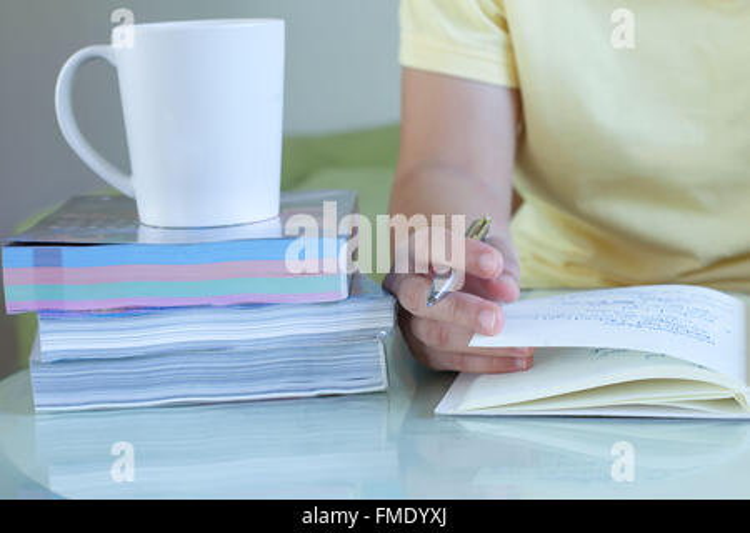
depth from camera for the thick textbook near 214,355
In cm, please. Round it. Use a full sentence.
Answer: The thick textbook near 214,355 appears at a camera distance of 86 cm.
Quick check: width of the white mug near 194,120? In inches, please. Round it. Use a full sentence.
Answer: The span of the white mug near 194,120 from edge to edge is 5 in.
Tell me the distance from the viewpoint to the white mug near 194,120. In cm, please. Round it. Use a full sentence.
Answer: The white mug near 194,120 appears at a camera distance of 86 cm.
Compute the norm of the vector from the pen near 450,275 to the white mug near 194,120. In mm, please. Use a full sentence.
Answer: A string stretched from the pen near 450,275 to the white mug near 194,120 would measure 170 mm.
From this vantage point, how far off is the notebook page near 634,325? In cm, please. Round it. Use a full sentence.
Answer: The camera sees the notebook page near 634,325 at a depth of 85 cm.
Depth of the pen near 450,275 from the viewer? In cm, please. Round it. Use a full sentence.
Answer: Relative to the camera, the pen near 450,275 sits at a depth of 89 cm.
